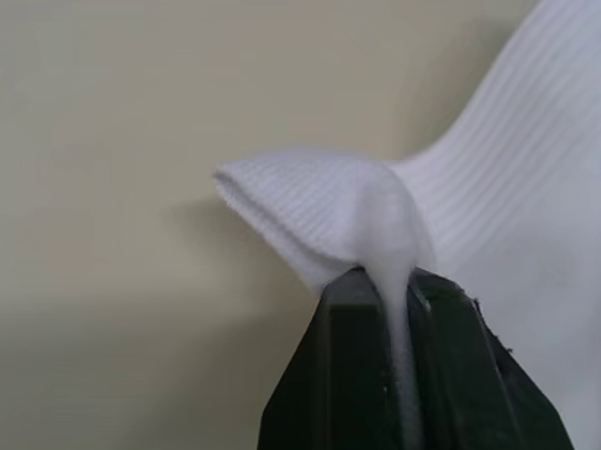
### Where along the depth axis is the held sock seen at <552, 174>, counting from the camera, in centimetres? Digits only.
12.3

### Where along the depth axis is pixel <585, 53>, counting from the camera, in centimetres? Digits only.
12.7

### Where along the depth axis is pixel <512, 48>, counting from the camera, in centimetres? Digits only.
13.1

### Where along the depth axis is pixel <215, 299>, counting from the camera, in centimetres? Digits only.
12.2

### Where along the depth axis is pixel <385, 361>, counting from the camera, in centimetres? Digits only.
6.5

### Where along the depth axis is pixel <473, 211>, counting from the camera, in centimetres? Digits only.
12.3

